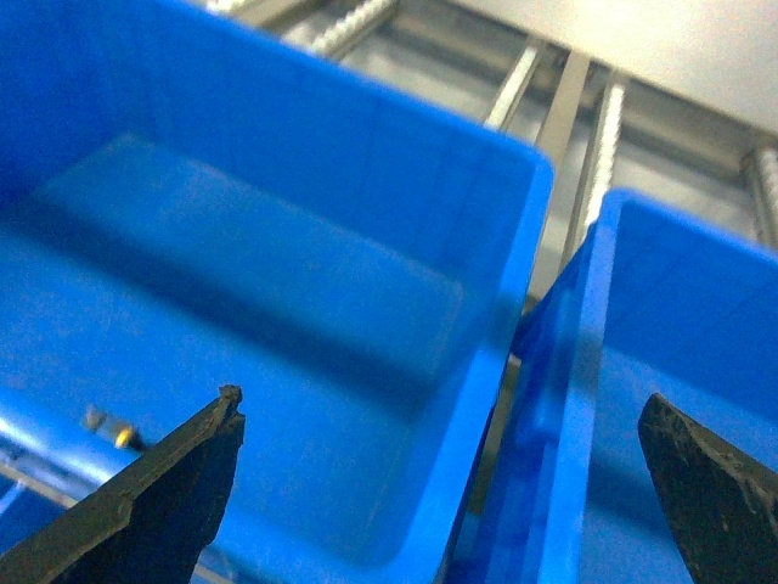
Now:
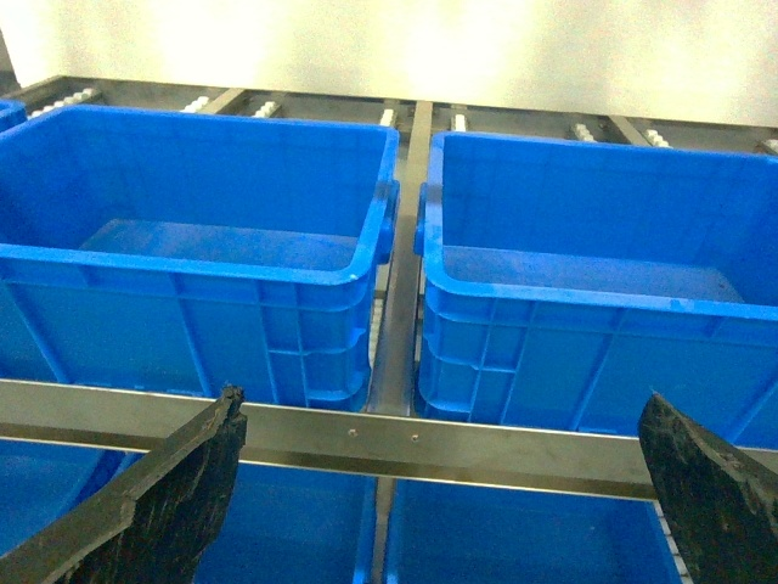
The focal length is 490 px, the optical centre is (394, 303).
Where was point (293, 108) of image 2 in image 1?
[411, 11]
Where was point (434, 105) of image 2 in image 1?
[592, 64]
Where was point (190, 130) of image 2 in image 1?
[244, 53]
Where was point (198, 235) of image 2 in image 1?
[227, 196]
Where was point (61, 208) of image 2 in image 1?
[44, 112]
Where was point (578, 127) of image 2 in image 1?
[765, 154]
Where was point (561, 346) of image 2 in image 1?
out of view
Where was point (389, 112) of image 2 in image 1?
[530, 54]
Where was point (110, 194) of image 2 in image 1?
[125, 99]
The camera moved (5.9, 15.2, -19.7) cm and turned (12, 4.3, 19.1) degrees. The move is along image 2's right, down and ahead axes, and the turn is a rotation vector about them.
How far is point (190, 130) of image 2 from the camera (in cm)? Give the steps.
Match in image 1: (244, 53)
Lens distortion: small
Without the rotation = (244, 53) rotated by (-12, -4.3, -19.1) degrees = (160, 229)
Disparity in y = 229 - 130 = 99 px
Pixels from centre = 229 - 303 = -74 px
Depth = (focal length * move down - pixels from centre * move ahead) / disparity = (490 * 15.2 - (-74) * (-19.7)) / 99 = (7448 - 1457.8) / 99 = 5990.2 / 99 = 60.5 cm
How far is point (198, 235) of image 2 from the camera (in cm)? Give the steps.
Match in image 1: (227, 196)
Lens distortion: small
Without the rotation = (227, 196) rotated by (-12, -4.3, -19.1) degrees = (178, 364)
Disparity in y = 364 - 235 = 129 px
Pixels from centre = 364 - 303 = 61 px
Depth = (focal length * move down - pixels from centre * move ahead) / disparity = (490 * 15.2 - 61 * (-19.7)) / 129 = (7448 - (-1201.7)) / 129 = 8649.7 / 129 = 67.1 cm
